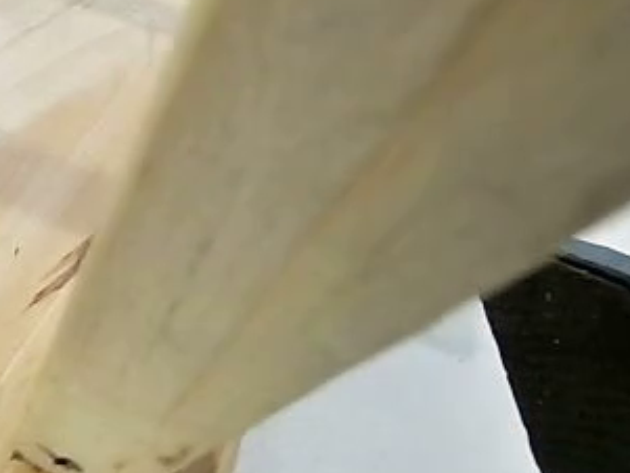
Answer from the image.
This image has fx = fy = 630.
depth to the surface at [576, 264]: 79 millimeters
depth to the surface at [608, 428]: 76 millimeters
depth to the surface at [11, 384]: 116 millimeters
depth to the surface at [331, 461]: 140 millimeters
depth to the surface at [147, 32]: 195 millimeters
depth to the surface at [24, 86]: 162 millimeters
